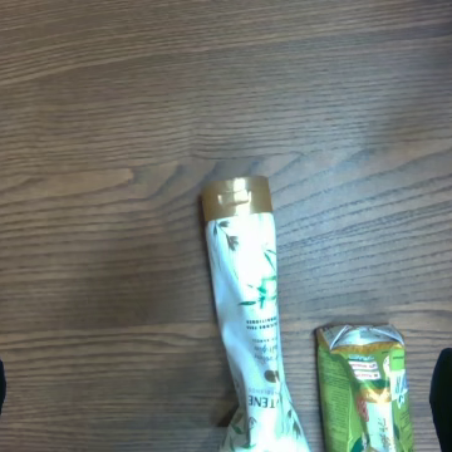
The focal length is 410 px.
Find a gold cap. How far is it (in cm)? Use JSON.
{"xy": [235, 196], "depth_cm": 26.8}
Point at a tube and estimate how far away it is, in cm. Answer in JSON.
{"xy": [265, 428], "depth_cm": 24.8}
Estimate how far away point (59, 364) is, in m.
0.316
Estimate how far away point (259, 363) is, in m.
0.255
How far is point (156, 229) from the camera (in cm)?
31.7
